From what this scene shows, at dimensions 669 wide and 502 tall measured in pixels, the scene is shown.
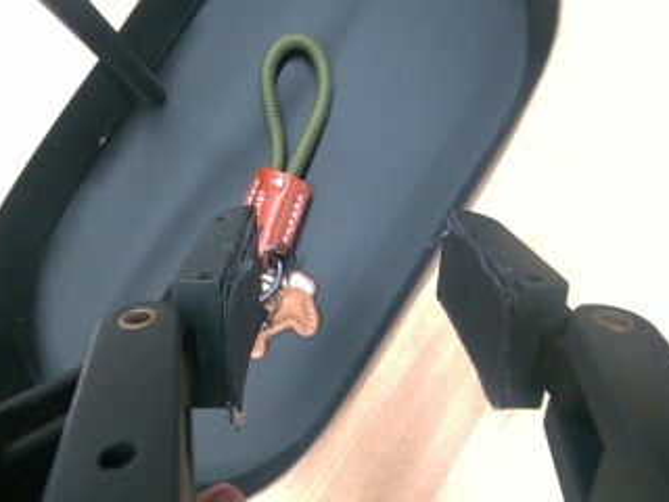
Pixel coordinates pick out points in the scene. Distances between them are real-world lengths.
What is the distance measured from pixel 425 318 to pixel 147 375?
0.482ft

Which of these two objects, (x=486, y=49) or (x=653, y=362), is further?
(x=486, y=49)

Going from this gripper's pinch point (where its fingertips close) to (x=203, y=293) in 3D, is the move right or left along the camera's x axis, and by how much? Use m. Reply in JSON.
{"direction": "left", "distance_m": 0.025}

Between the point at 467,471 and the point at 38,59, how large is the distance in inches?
10.60

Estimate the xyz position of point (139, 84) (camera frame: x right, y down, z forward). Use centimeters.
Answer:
(-8.3, -7.1, 19.0)

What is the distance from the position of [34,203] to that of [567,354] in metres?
0.203

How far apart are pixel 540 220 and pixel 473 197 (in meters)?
0.030

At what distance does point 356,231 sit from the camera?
199 millimetres

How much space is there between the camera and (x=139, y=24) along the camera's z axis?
0.624 feet

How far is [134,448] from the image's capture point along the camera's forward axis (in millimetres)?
52

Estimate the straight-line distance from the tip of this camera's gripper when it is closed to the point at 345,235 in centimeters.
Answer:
9.1

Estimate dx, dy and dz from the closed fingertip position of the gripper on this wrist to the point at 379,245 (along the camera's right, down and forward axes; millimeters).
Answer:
(18, 2, 90)

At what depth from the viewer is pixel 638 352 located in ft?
0.221

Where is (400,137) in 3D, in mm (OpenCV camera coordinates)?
(29, -50, 202)

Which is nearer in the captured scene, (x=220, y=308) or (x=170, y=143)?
(x=220, y=308)

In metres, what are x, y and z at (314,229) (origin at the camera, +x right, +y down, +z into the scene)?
(-0.009, -0.010, 0.199)

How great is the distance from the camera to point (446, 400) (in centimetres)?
19.1

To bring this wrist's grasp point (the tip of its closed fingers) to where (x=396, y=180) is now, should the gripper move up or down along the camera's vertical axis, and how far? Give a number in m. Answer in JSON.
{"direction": "up", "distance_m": 0.026}

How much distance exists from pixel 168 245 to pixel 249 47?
0.324 ft

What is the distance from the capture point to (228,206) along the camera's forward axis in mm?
202

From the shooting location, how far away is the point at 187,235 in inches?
7.93

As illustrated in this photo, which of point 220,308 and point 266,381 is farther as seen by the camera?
point 266,381

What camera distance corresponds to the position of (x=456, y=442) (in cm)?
18.9

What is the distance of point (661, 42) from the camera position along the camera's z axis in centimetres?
20.1

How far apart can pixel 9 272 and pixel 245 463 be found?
0.422 ft
